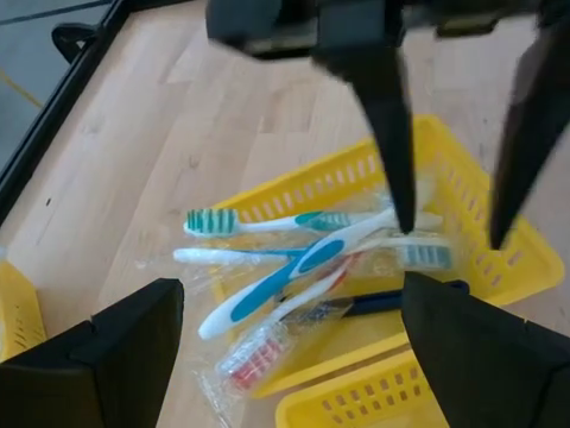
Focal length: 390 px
[request] Can you tell if the spot at <126, 353> is more than 0.03 m away from the camera? (yes/no)
[reply] Yes
[request] Can you tell if the spot at <158, 232> is more than 0.5 m away from the camera? (yes/no)
[reply] No
[request] Can you tell if the spot at <563, 365> is more than 0.09 m away from the camera? (yes/no)
[reply] No
[request] Can you tell if the spot at <143, 382> is more than 0.1 m away from the camera? (yes/no)
[reply] No
[request] Can you tell if the spot at <343, 363> is more than 0.4 m away from the camera? (yes/no)
[reply] No
[request] Can you tell if the spot at <460, 120> is more than 0.1 m away from the camera? (yes/no)
[reply] Yes
